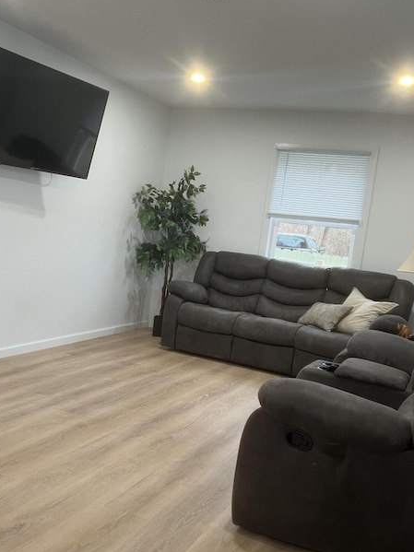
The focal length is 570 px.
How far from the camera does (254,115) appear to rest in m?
6.15

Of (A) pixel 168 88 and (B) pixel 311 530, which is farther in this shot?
(A) pixel 168 88

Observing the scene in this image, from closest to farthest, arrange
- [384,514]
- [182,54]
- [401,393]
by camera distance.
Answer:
[384,514] < [401,393] < [182,54]

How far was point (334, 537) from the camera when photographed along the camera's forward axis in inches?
82.5

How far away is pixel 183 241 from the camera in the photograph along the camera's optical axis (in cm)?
596

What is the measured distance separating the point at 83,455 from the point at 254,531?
1.01 meters

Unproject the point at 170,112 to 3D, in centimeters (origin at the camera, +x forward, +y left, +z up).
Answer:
(655, 41, 184)

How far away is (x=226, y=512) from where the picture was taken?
7.93ft

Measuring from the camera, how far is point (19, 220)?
180 inches

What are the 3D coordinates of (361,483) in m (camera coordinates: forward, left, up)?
(2.05, -0.56, -0.76)

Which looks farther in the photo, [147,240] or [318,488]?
[147,240]

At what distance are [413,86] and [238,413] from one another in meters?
2.87

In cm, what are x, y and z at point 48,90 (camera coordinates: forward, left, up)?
(424, 115, 134)

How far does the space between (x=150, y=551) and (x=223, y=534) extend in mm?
321

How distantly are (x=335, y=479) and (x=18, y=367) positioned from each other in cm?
295

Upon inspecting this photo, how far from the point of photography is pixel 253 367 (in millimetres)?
5264

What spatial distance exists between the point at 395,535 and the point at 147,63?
4.00m

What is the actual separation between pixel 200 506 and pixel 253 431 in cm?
50

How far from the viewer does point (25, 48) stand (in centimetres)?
445

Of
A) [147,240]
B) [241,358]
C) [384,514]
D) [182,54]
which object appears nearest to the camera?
[384,514]

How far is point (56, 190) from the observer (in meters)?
4.93

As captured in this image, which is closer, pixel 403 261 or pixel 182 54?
pixel 182 54

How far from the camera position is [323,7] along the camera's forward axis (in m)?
3.25
